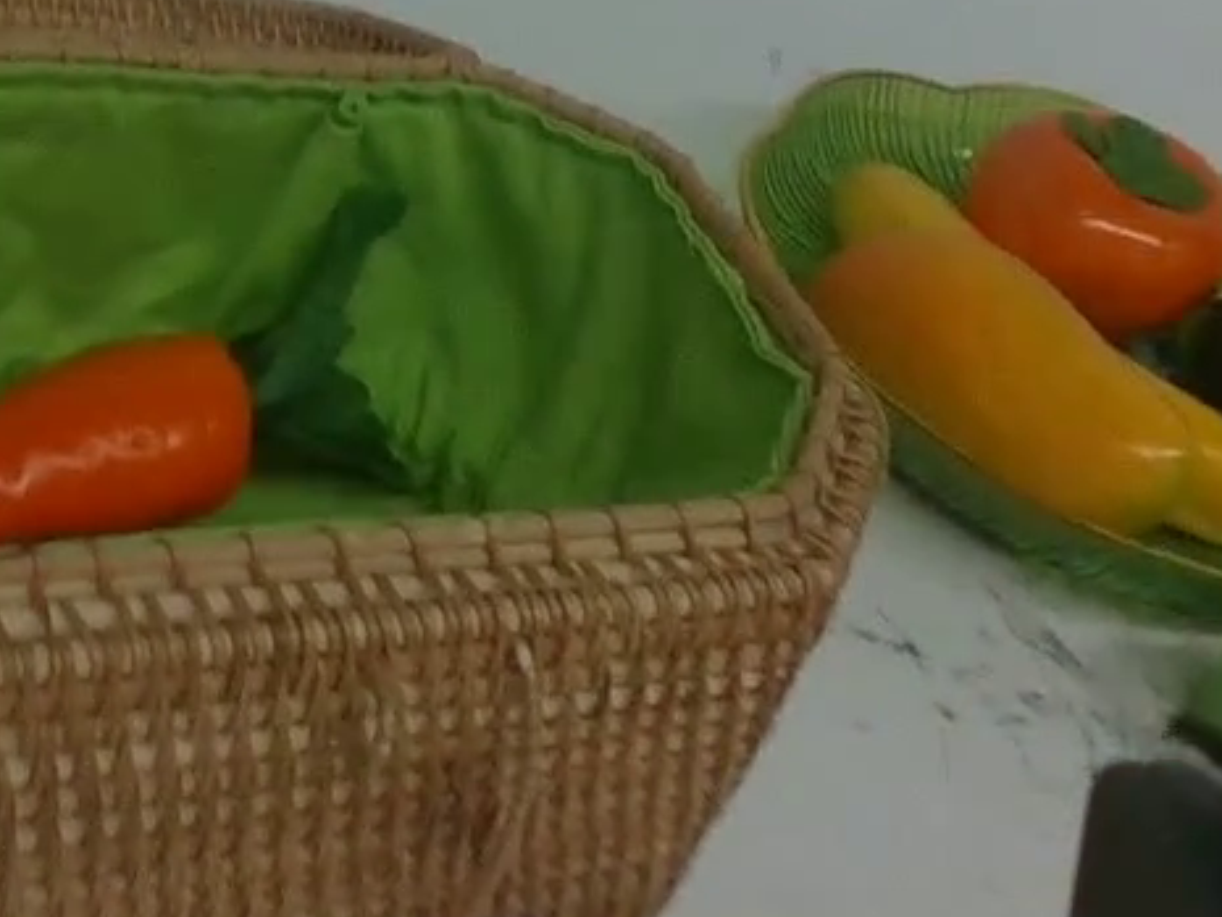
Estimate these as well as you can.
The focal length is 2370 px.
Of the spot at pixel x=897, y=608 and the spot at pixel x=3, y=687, the spot at pixel x=897, y=608 is lower.
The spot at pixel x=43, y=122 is 0.11 meters above the work surface.
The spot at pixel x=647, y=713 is 0.09 meters above the work surface.
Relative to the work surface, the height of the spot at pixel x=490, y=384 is 0.06 meters.
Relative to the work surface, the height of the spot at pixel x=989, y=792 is 0.00 meters.
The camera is 0.38 meters above the work surface.
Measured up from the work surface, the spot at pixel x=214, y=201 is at 0.09 meters.
